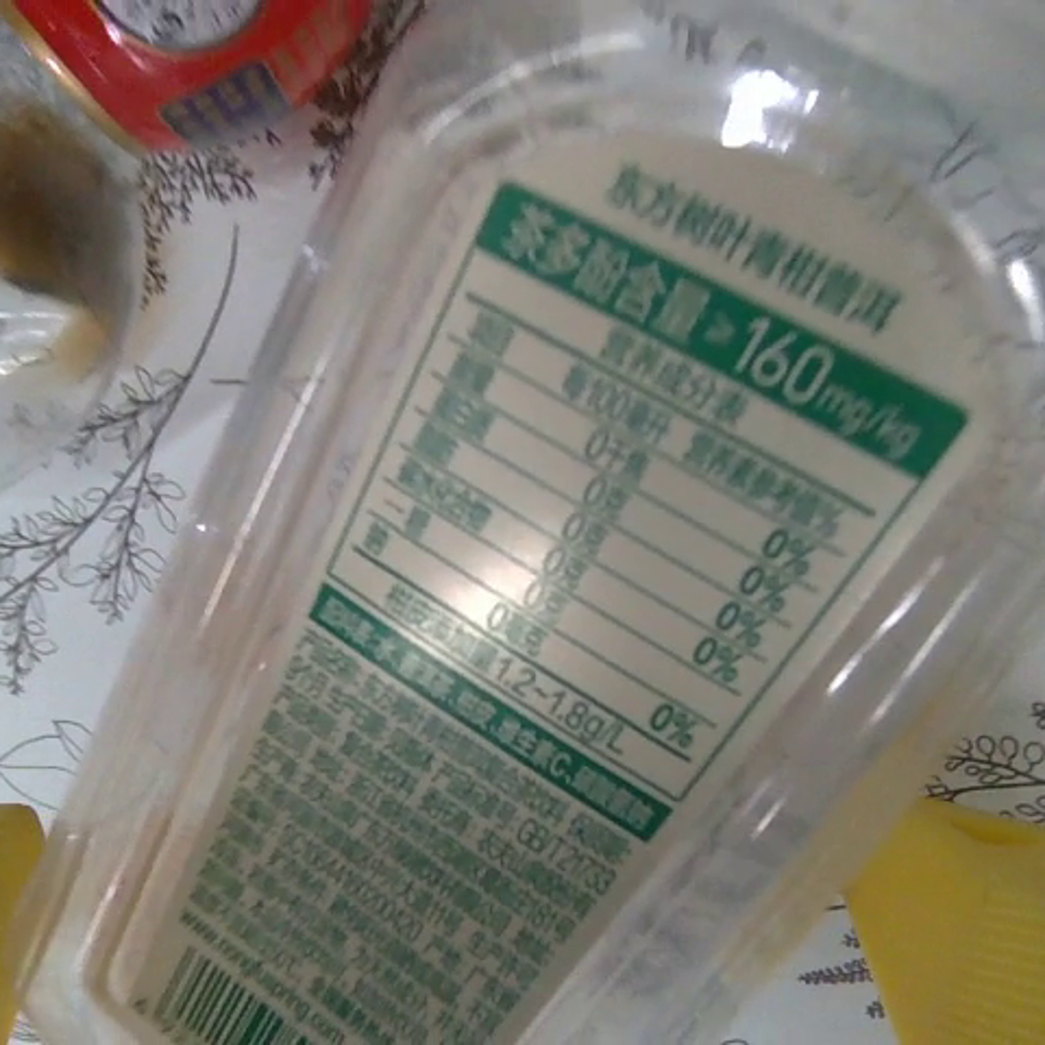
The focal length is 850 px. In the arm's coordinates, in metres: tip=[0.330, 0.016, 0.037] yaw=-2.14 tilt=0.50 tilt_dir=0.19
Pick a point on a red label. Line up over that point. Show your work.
Red label: pixel (170, 44)
Where the gripper would land: (511, 765)
Offset right in the image ≈ -0.020 m
Offset up in the image ≈ 0.082 m
Image right, in the arm's axes = (cos(yaw), sin(yaw)) = (cos(-2.14), sin(-2.14)) = (-0.539, -0.842)
Image up, in the arm's axes = (-sin(yaw), cos(yaw)) = (0.842, -0.539)
Move = offset right × image right + offset up × image up = -0.020 × (-0.539, -0.842) + 0.082 × (0.842, -0.539) = (0.080, -0.027) m
Target = tip + move = (0.330, 0.016) + (0.080, -0.027) = (0.410, -0.011) m
Length of the move = √(0.080² + (-0.027)²) = 0.084 m
Lined up already (within 0.02 m)? 0.084 ≥ 0.02, so no
